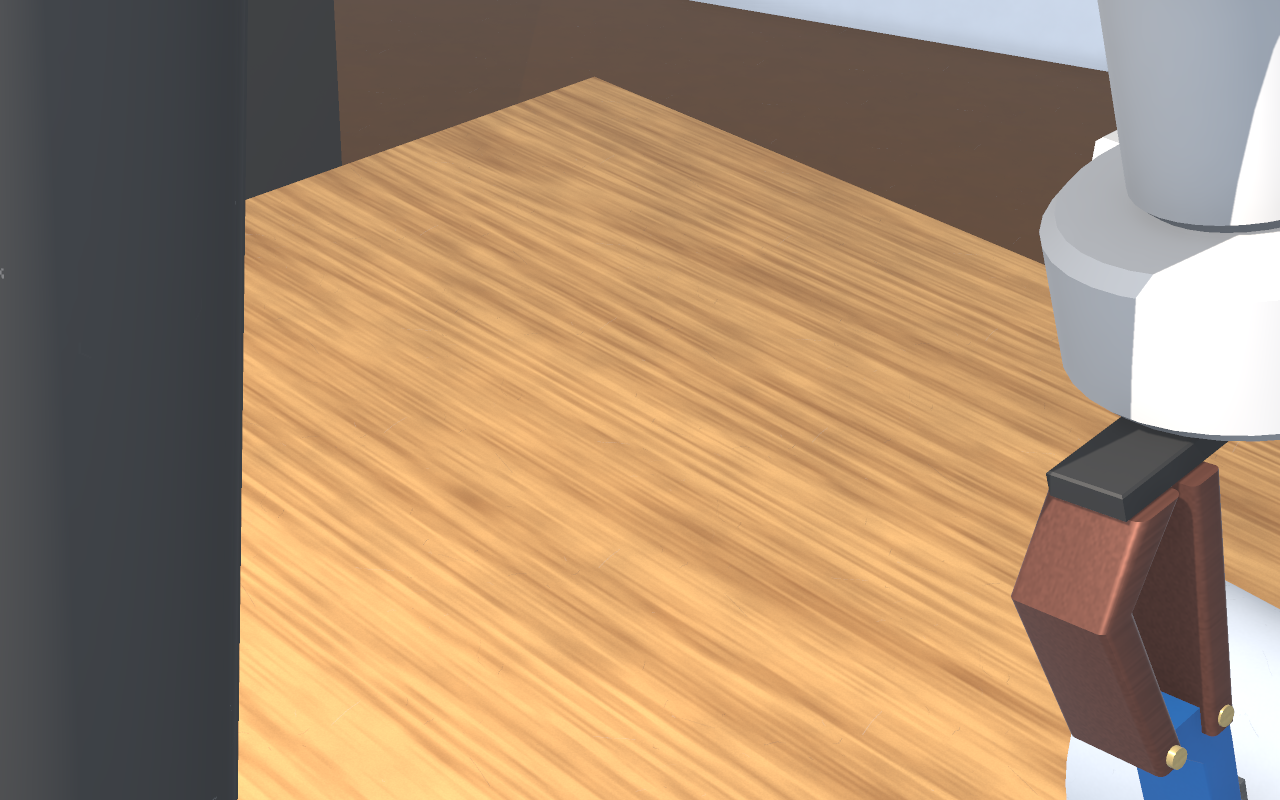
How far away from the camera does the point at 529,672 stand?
78.0cm

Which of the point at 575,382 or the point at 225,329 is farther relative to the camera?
the point at 575,382

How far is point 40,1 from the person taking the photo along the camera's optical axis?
0.730 feet

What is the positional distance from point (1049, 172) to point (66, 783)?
121.11 inches

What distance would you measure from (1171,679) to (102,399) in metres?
0.220

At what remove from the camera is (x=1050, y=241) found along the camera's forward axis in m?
0.359

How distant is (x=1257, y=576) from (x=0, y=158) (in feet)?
2.406

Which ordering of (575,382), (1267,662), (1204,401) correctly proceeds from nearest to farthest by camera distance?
(1204,401) < (1267,662) < (575,382)

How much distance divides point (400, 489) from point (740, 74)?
108.38 inches

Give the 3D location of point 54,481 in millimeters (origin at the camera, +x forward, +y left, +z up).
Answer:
(257, 81, -11)

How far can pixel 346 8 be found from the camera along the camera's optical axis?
3754mm

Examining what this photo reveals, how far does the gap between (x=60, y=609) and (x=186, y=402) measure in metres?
0.036

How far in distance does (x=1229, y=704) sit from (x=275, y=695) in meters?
0.480

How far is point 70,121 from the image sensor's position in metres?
0.231

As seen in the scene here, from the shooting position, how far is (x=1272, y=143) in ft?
1.065

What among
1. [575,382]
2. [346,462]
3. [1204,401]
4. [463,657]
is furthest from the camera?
[575,382]

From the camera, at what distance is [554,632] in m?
0.802

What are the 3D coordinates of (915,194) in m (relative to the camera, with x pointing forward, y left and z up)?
(3.125, -0.465, 0.347)

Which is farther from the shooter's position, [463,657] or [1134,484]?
[463,657]

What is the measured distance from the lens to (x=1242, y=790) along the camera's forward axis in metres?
0.383

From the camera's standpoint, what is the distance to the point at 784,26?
376.8 centimetres

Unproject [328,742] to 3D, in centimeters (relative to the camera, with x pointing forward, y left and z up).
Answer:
(73.9, 12.4, -13.7)
